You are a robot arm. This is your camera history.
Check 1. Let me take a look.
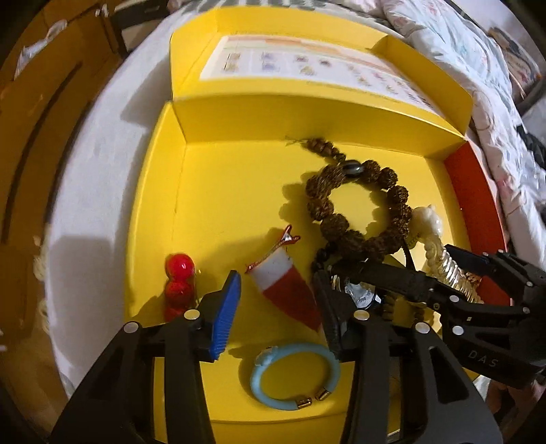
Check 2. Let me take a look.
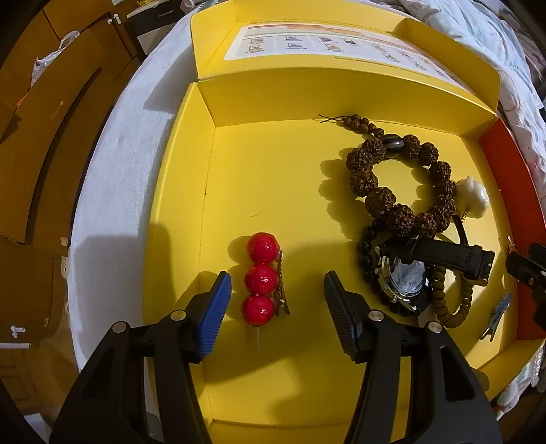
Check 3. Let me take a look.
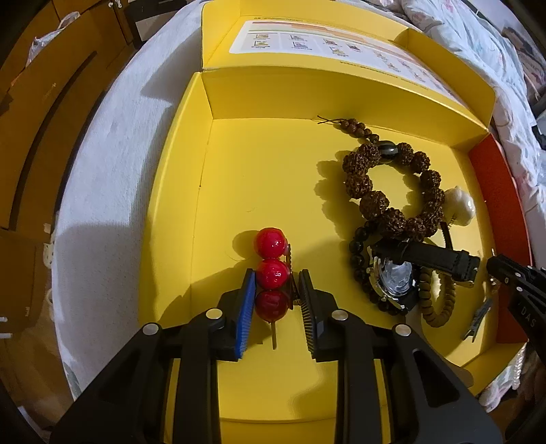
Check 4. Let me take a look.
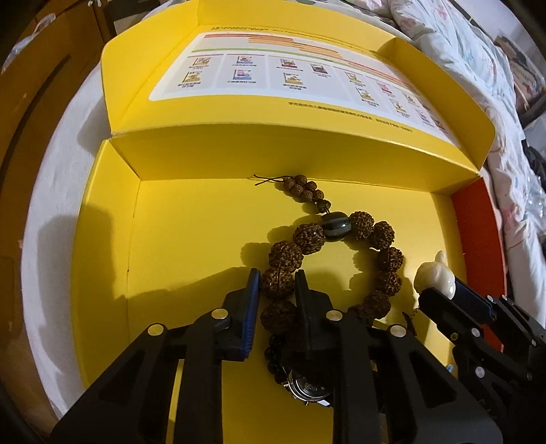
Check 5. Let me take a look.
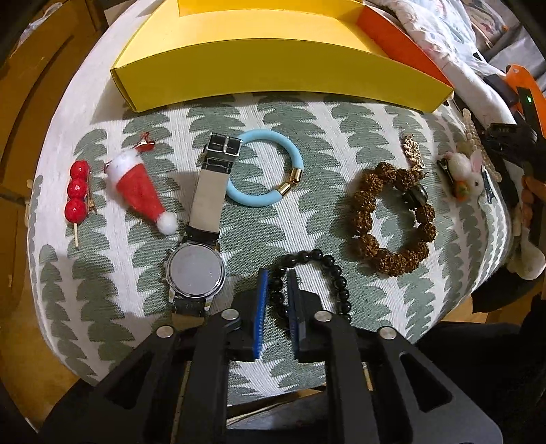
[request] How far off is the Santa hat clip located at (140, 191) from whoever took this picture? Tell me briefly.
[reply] Approximately 0.115 meters.
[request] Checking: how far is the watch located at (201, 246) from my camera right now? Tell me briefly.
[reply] Around 0.126 meters.
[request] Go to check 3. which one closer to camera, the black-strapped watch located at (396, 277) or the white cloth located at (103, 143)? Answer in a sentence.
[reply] The black-strapped watch is closer to the camera.
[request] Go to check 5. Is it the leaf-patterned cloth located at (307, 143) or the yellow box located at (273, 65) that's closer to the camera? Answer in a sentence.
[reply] The yellow box is closer to the camera.
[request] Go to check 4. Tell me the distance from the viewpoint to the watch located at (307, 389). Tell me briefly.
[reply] Looks like 0.090 meters.
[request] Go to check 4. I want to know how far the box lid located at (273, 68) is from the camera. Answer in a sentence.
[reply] It's roughly 0.132 meters from the lens.
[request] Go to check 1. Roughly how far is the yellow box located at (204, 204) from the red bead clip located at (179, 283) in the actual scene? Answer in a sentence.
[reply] It's about 0.065 meters.
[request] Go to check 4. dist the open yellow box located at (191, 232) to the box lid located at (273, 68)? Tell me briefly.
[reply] Close to 0.137 meters.
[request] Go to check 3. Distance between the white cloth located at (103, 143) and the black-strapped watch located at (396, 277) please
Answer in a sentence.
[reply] It's about 0.287 meters.
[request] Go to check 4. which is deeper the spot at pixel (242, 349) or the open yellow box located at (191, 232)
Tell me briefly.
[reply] Probably the open yellow box located at (191, 232).
